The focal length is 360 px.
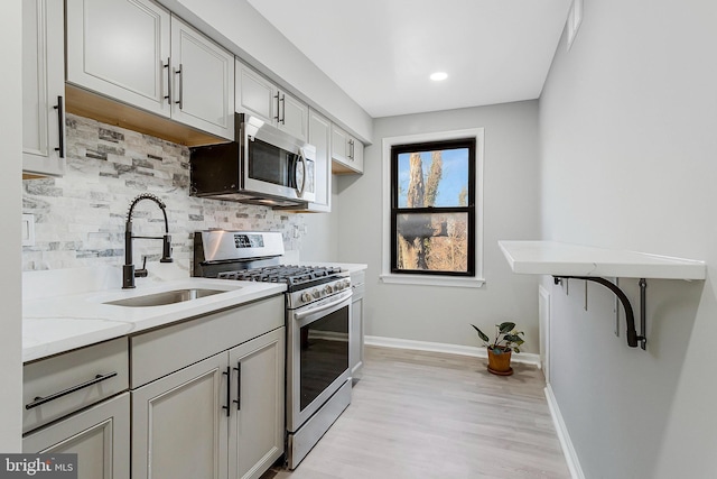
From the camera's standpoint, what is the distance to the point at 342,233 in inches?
163

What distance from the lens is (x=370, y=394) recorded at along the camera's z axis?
280cm

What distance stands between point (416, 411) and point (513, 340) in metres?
1.18

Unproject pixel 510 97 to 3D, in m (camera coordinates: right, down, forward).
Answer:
(1.41, -1.32, 3.37)

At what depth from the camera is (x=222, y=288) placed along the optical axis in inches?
73.7

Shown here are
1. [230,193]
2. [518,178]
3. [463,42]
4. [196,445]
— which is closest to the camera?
[196,445]

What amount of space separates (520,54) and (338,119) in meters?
1.48

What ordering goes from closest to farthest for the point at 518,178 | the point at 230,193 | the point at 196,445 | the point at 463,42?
the point at 196,445 < the point at 230,193 < the point at 463,42 < the point at 518,178

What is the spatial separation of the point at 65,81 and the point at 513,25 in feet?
7.69

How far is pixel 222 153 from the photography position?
2.05 m

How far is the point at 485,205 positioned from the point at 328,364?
7.41 ft

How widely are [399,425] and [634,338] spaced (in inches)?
65.2

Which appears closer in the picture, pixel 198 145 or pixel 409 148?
pixel 198 145

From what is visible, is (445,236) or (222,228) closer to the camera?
(222,228)

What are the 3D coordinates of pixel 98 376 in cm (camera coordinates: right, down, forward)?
(-73, 38, 102)

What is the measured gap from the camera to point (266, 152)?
2.20 m

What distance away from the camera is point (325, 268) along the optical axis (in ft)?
8.41

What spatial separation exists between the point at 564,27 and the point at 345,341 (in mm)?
2480

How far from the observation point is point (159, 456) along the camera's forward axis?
1.22 metres

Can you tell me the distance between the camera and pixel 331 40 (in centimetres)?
242

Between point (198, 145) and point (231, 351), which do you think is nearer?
point (231, 351)

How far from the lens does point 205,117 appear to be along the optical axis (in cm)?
180

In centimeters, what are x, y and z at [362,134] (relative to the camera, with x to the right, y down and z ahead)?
(4, -108, 371)
